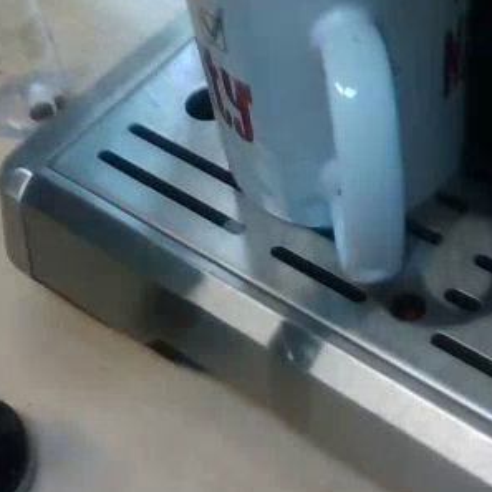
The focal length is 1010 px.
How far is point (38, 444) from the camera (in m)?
0.347
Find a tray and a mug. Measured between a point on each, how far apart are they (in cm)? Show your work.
Tray: at (411, 428), depth ≈ 28.3 cm
Mug: at (297, 80), depth ≈ 27.0 cm
Offset across the image ≈ 9.9 cm
Depth offset = 28.3 - 27.0 = 1.3 cm
Distance = √(offset across the image² + depth offset²) = √(9.9² + 1.3²) = 10.0 cm
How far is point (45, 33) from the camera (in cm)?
42.6
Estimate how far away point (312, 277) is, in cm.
31.4
